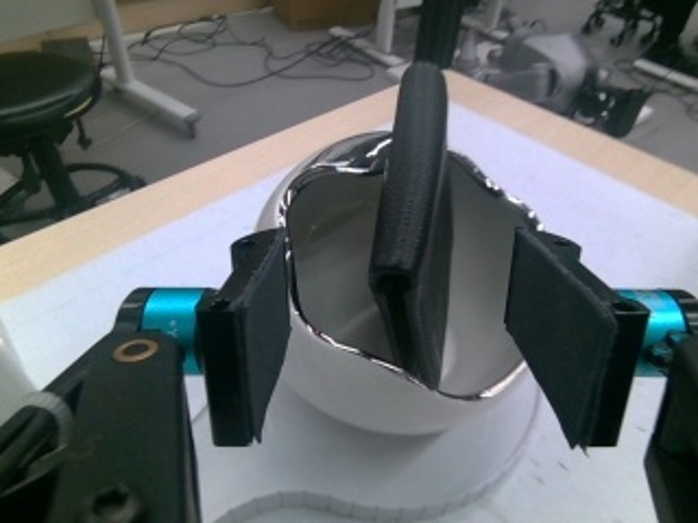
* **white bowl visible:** YES
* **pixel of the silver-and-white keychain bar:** not visible
